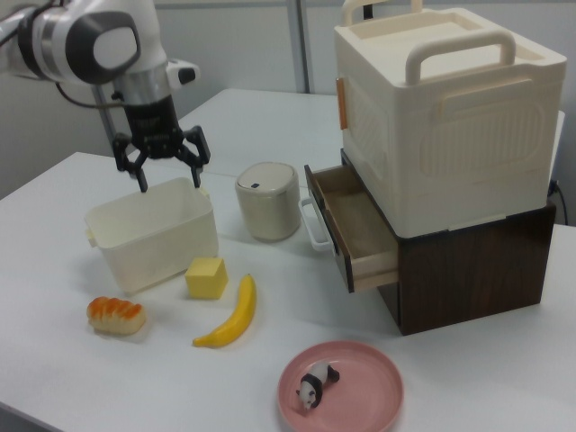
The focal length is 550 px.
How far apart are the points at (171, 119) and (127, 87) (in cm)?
8.5
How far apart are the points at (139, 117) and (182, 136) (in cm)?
7.6
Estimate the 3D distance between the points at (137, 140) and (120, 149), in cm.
3.4
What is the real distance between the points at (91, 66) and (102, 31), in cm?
4.5
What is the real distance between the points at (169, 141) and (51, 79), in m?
0.198
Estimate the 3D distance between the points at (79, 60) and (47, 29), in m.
0.059
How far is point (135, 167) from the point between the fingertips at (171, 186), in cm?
6.9
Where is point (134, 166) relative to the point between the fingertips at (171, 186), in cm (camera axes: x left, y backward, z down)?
5.3, 3.6, -3.1
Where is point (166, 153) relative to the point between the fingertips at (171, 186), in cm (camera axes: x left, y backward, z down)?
-0.2, 4.9, -5.1
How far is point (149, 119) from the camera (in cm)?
82.4
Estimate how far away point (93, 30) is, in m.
0.676
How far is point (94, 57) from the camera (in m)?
0.683
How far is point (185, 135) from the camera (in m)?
0.873
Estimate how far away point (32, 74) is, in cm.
73.9
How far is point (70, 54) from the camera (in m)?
0.674
